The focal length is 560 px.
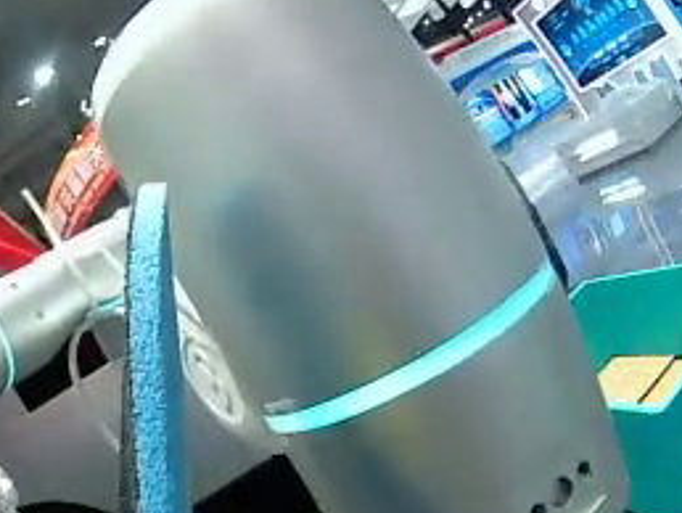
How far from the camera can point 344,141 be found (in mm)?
122

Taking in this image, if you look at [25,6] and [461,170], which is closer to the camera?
[461,170]

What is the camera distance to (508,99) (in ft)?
26.327

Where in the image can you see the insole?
(154, 400)

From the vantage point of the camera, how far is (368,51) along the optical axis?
13.0cm

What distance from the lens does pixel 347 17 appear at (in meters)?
0.131

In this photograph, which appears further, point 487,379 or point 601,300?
point 601,300

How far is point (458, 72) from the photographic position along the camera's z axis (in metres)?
8.132

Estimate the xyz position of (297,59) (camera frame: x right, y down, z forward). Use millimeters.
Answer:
(-8, -45, 123)

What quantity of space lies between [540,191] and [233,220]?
6.951 m

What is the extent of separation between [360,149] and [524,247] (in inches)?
1.81

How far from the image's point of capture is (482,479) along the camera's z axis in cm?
12.1

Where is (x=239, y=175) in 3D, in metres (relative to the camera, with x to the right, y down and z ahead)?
(-0.022, -0.018, 0.124)

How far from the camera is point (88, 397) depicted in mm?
2312

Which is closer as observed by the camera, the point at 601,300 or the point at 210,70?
the point at 210,70

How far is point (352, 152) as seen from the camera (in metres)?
0.122

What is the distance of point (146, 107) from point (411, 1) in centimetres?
893.6

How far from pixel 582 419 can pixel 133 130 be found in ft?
0.445
